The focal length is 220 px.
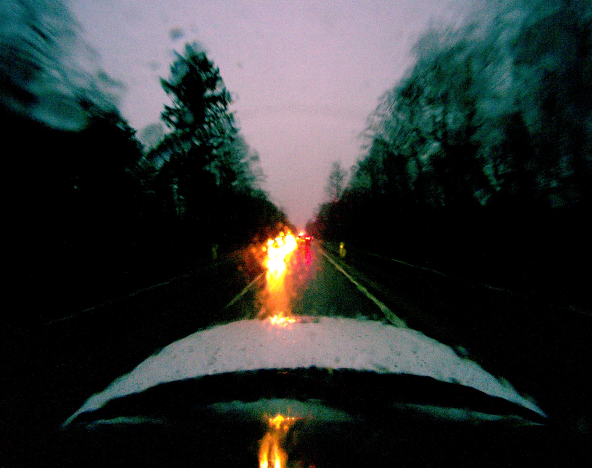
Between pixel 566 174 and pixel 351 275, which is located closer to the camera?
pixel 351 275

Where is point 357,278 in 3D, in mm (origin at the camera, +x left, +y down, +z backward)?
(-1927, 1533, -7508)

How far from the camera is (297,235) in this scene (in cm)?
2525

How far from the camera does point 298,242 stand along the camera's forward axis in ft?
82.7

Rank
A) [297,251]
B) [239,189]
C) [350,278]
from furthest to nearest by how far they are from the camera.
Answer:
1. [239,189]
2. [297,251]
3. [350,278]

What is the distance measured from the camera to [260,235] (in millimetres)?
61748

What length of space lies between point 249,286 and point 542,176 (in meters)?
12.1

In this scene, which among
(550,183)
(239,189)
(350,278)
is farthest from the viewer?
(239,189)

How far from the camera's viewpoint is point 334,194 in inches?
2147

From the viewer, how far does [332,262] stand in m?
12.3

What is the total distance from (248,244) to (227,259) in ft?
84.7

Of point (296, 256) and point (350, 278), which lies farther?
point (296, 256)

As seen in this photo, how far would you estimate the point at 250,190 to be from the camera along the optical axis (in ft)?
109

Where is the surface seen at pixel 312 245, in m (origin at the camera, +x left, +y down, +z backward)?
(-1.42, 1.38, -25.11)

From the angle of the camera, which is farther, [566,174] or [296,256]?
[296,256]

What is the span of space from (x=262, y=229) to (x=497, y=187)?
179ft

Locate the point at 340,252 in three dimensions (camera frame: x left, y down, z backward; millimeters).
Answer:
(-2790, 1364, -15367)

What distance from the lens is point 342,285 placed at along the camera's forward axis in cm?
659

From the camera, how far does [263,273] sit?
8484 millimetres

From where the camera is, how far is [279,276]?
25.9ft

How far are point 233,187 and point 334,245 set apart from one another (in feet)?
75.1

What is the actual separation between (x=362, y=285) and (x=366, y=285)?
0.43 feet

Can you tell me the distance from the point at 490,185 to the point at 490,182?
26 centimetres
